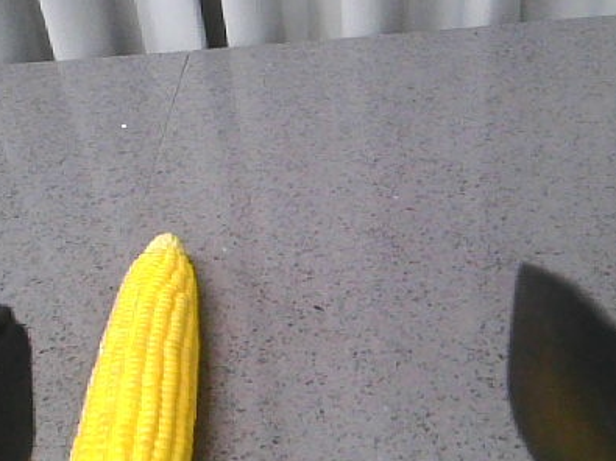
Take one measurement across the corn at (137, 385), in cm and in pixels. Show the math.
True size: about 4.9 cm
Edges: (90, 380), (195, 391)
Size in the image = sqrt((195 - 90)^2 + (391 - 380)^2) = 106 px
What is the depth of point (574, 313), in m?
0.10
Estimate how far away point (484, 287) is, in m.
0.43
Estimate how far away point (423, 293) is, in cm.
43.7
